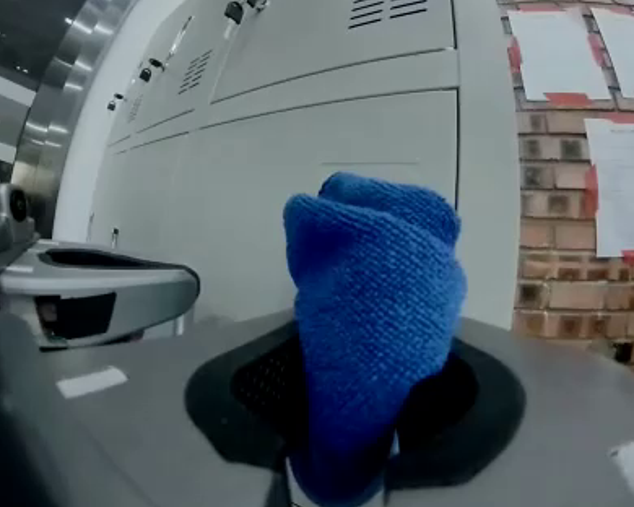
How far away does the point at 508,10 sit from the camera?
1.037ft

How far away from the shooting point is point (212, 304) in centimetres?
21.5

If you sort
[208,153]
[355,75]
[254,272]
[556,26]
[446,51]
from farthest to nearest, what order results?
[556,26] → [208,153] → [254,272] → [355,75] → [446,51]

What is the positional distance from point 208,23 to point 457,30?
0.417 meters

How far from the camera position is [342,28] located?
143 millimetres

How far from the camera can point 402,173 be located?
0.121 metres

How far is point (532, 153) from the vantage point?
0.360 meters

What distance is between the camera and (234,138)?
0.206 metres

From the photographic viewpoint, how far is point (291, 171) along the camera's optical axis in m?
0.165

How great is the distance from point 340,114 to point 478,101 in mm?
88

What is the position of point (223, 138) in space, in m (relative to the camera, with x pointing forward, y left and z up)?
(0.217, 0.094, 0.105)

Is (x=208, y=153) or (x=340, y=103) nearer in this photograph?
(x=340, y=103)

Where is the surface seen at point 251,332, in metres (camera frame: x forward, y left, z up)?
(0.092, 0.024, -0.029)

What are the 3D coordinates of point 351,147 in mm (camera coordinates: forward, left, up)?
(138, -20, 64)

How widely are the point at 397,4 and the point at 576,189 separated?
0.510 meters

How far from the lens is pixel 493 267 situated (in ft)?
0.319

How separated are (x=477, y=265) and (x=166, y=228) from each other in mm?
301

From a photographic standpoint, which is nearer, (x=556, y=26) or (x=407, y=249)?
(x=407, y=249)

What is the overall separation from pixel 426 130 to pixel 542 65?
0.605 metres

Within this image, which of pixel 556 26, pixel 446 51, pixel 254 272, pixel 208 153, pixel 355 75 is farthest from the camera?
pixel 556 26

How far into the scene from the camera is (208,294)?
21.8cm

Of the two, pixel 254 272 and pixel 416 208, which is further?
pixel 254 272

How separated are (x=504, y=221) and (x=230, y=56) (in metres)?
0.325
